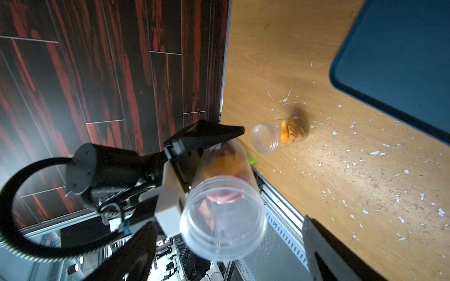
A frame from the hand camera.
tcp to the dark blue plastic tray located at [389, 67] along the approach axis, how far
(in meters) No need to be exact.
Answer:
0.21 meters
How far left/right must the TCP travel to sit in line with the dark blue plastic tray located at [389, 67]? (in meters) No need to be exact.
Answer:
right: 0.25 meters
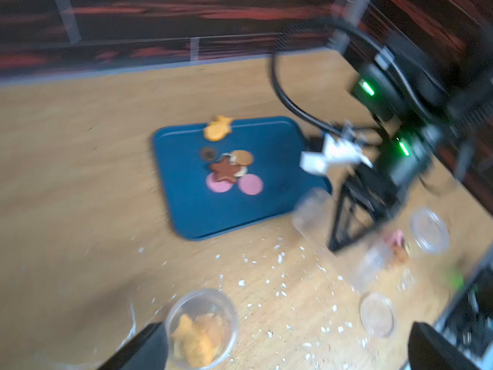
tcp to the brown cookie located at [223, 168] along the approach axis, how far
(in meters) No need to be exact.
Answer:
0.36 meters
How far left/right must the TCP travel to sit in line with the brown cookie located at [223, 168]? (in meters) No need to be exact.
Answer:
left: 0.11 meters
